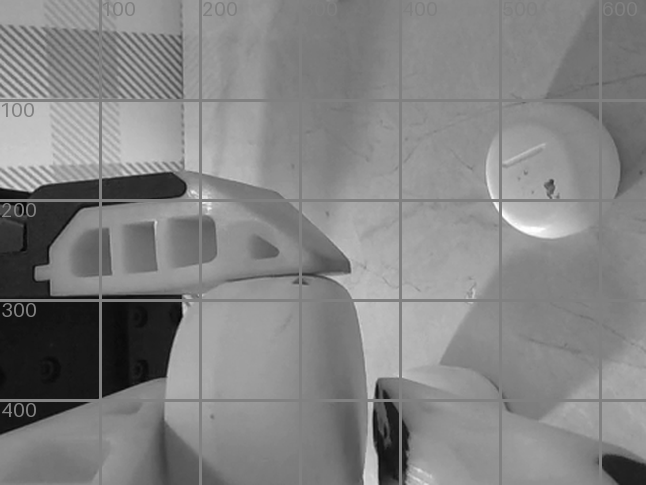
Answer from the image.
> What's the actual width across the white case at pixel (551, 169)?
0.046 m
